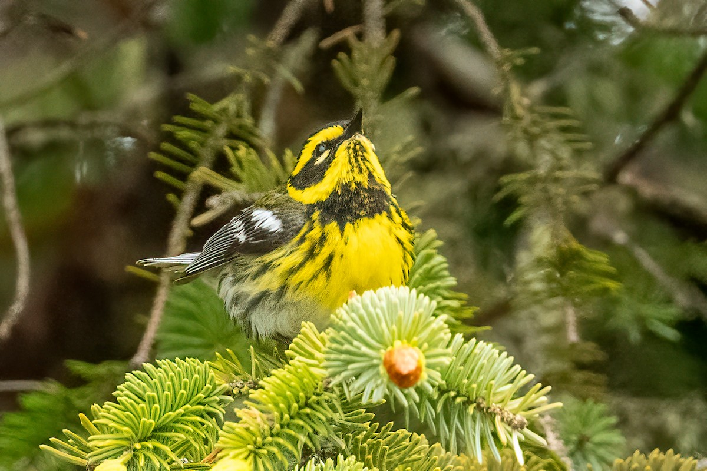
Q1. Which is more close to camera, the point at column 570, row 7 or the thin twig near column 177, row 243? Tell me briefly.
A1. The thin twig near column 177, row 243, it seems.

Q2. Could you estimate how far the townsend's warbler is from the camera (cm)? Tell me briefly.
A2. Depth: 27.1 centimeters.

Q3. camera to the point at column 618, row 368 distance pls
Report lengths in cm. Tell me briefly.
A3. 33.2 centimeters from the camera.

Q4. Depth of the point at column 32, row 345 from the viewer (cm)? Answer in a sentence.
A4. I'd say 35.1 centimeters.

